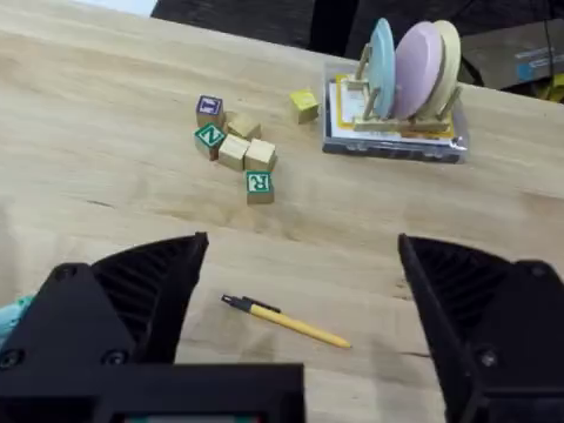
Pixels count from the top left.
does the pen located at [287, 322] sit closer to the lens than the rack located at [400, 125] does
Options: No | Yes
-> Yes
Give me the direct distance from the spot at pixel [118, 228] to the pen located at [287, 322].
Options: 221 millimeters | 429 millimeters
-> 221 millimeters
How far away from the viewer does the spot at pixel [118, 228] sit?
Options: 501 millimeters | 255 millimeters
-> 501 millimeters
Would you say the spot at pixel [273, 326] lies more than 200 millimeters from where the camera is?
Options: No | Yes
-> Yes
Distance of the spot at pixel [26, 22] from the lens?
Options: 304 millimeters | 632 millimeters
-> 632 millimeters
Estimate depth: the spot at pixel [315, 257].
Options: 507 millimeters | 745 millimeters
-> 507 millimeters
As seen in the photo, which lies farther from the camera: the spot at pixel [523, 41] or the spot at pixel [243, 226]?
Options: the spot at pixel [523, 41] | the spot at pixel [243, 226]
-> the spot at pixel [523, 41]
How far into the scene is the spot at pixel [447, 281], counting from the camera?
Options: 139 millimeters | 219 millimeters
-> 139 millimeters
